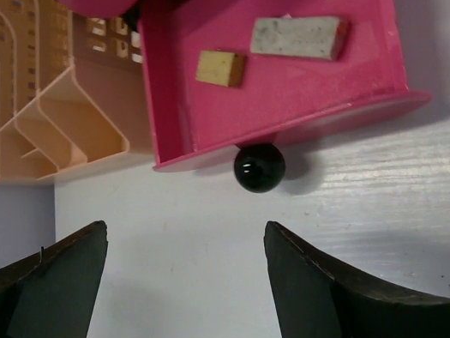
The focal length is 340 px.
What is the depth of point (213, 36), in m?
0.25
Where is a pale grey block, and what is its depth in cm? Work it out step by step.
Pixel: (297, 34)
Edge pixels: (299, 17), (299, 57)
Apparent span = 57 - 17 = 40 px
Actual span: about 2.2 cm
Depth = focal length * actual span / apparent span = 340 * 2.2 / 40 = 18.7 cm
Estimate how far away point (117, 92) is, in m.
0.27
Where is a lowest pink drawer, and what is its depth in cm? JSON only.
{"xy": [285, 96], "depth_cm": 20.6}
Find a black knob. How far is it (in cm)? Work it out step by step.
Pixel: (261, 168)
Edge pixels: (234, 171), (285, 165)
Apparent span = sqrt((285 - 234)^2 + (171 - 165)^2) = 51 px
Actual span: about 3.0 cm
Depth = focal length * actual span / apparent span = 340 * 3.0 / 51 = 20.0 cm
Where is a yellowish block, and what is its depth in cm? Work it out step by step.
Pixel: (222, 68)
Edge pixels: (217, 85), (223, 51)
Apparent span = sqrt((223 - 217)^2 + (85 - 51)^2) = 35 px
Actual span: about 2.2 cm
Depth = focal length * actual span / apparent span = 340 * 2.2 / 35 = 21.4 cm
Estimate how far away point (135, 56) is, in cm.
28.6
